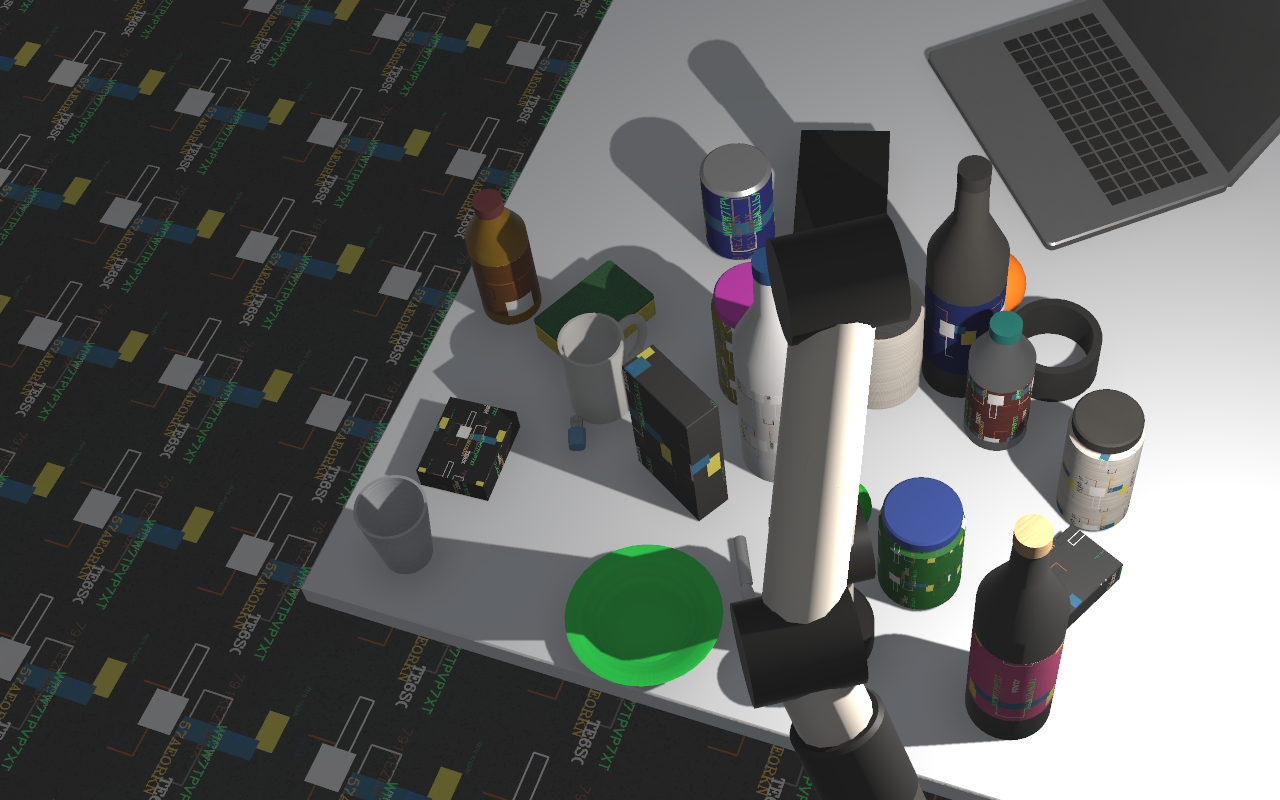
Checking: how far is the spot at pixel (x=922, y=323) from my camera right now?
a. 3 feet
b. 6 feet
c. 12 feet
b.

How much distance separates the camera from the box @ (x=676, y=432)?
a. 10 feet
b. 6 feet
b.

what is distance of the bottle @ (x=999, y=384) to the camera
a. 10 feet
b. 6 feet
b.

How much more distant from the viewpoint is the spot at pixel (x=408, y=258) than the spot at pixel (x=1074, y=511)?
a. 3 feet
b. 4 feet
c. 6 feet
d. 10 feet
b.

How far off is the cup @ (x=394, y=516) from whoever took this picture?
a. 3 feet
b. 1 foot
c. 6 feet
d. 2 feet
c.

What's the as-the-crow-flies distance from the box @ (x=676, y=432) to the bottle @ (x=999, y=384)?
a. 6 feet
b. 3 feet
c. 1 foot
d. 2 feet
c.

